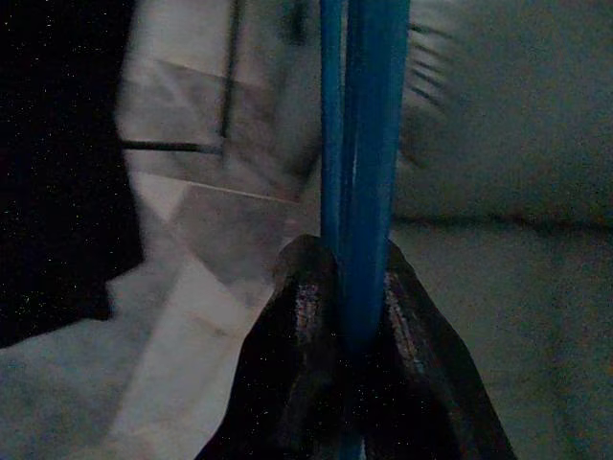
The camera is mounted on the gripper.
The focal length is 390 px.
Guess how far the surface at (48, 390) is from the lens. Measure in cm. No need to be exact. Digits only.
55

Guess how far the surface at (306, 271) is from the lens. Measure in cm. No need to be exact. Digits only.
7

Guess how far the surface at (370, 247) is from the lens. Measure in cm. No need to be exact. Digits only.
6

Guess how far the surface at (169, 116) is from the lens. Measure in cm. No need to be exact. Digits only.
79

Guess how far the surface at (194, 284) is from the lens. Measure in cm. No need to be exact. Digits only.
67

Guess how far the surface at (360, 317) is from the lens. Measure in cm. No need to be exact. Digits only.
6

